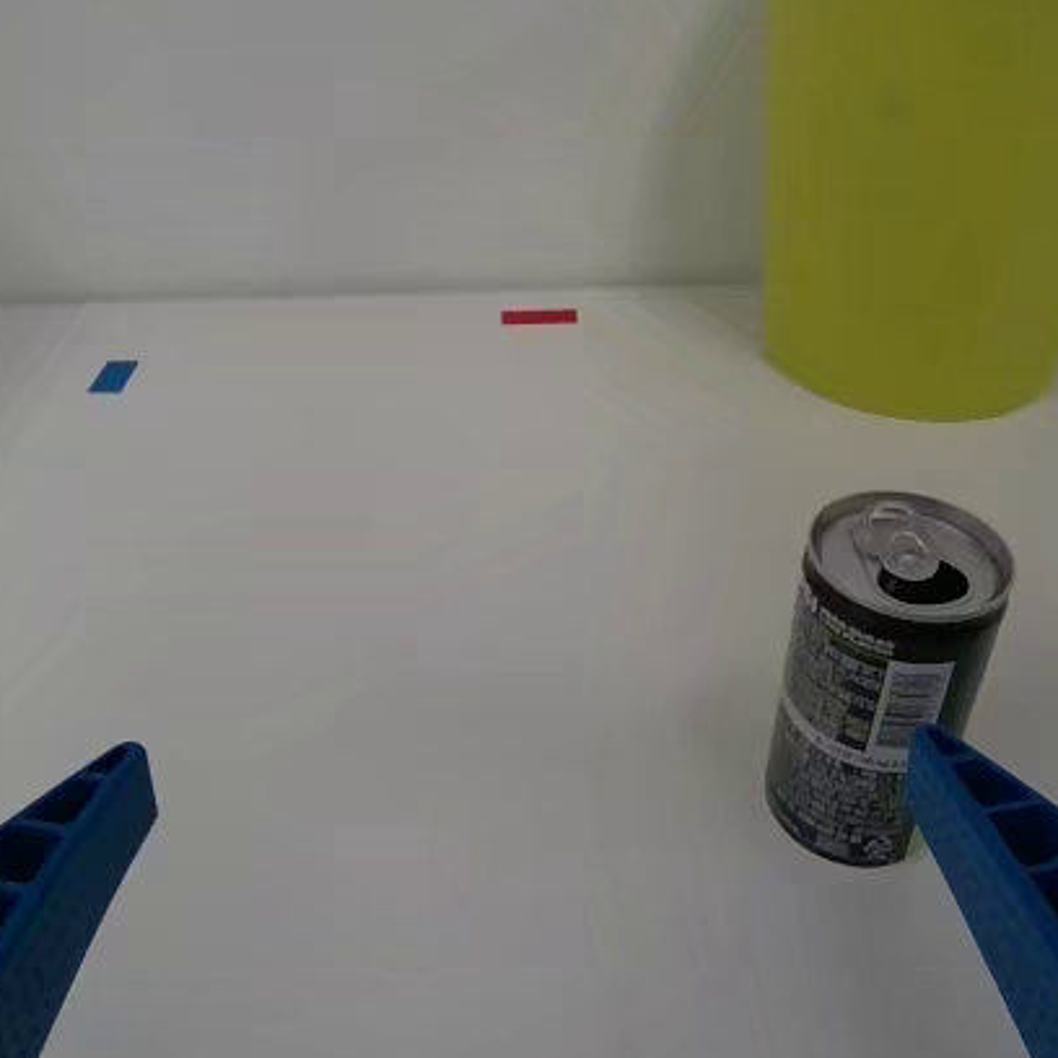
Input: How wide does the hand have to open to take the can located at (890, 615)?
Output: Something like 4.8 cm.
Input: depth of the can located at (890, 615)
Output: That's 24.8 cm.
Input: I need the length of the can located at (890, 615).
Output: Around 11.0 cm, longest side.
